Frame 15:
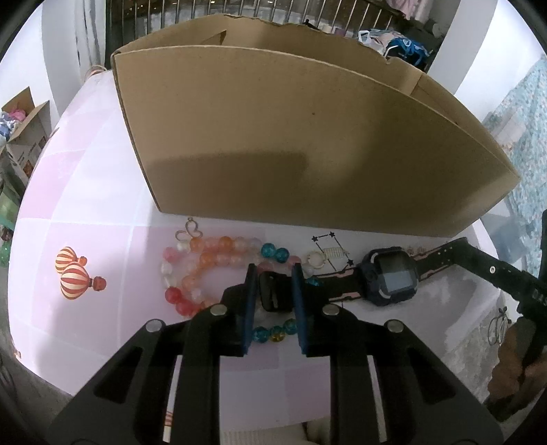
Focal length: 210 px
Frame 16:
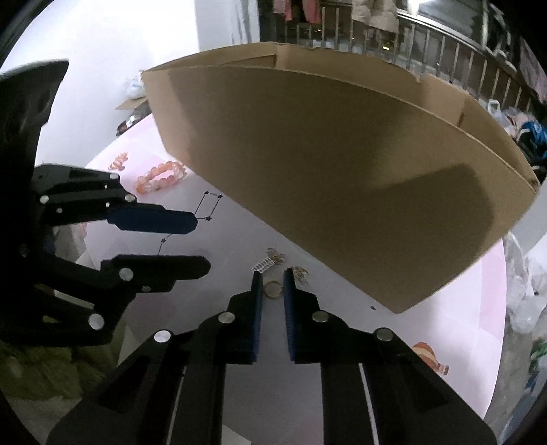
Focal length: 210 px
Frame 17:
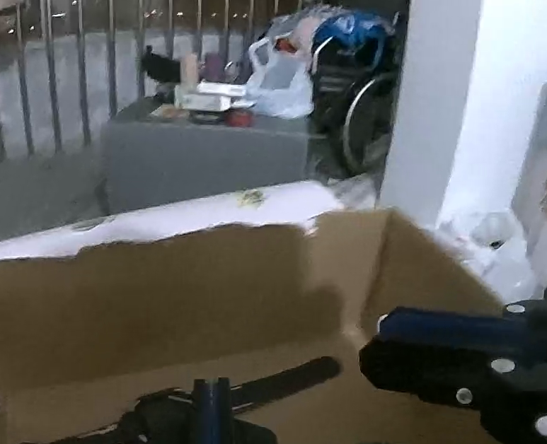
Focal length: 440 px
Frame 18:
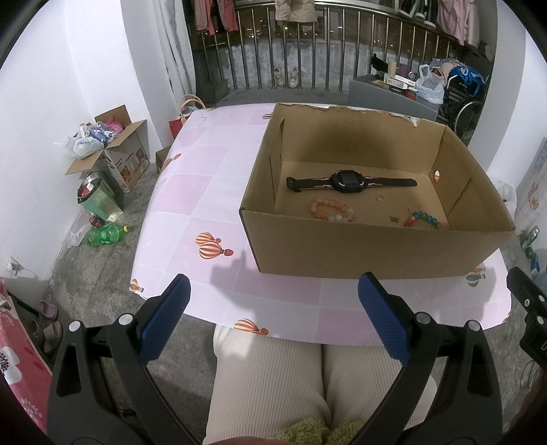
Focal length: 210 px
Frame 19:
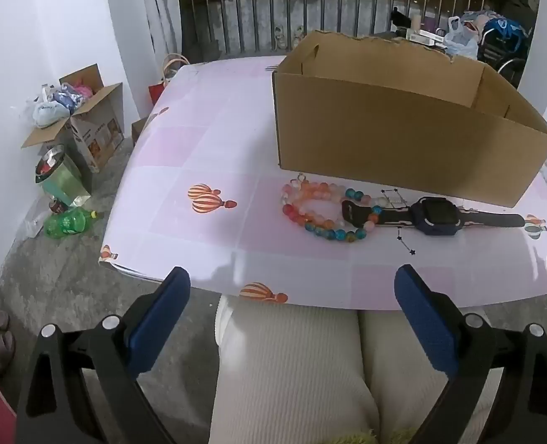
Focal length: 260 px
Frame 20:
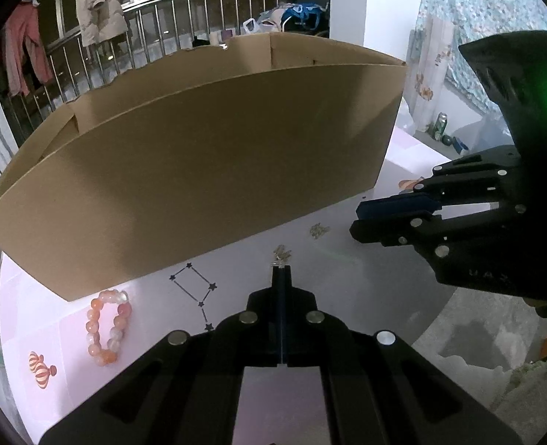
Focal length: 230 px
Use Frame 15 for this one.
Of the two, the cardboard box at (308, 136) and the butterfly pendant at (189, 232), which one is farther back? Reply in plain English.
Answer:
the butterfly pendant
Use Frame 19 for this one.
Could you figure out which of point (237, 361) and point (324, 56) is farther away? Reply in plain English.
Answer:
That's point (324, 56).
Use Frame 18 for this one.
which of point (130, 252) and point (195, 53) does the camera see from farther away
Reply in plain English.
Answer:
It's point (195, 53).
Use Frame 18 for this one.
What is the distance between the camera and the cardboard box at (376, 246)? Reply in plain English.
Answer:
Roughly 0.162 m.
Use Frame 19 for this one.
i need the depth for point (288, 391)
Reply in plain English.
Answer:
It's 0.165 m away.
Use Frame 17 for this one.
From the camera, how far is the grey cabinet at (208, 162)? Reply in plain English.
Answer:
I'd estimate 1.102 m.
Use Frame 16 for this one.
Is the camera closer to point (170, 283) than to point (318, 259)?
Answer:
Yep
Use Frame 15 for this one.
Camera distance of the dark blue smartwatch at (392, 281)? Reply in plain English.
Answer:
0.126 m or so.
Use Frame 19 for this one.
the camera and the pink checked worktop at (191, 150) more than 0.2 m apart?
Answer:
Yep
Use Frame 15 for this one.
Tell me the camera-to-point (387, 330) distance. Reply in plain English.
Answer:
Roughly 0.064 m from the viewpoint.
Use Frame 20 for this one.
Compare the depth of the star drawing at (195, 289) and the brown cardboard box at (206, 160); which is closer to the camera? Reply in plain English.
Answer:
the brown cardboard box
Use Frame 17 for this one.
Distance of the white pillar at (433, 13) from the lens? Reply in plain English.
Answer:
Roughly 1.157 m.
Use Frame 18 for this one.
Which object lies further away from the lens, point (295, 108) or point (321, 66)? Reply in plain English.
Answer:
That would be point (321, 66).
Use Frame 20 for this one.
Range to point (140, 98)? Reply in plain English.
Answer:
Maybe 0.214 m.
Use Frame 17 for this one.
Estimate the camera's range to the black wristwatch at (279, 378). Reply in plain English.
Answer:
It's roughly 0.286 m from the lens.
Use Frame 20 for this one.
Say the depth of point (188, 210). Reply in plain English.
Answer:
0.117 m or so.
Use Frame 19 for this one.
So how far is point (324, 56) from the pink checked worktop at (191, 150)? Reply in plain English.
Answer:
approx 0.248 m
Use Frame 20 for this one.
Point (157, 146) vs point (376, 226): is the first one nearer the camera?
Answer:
Yep
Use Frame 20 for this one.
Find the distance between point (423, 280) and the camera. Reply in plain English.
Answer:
0.128 m.
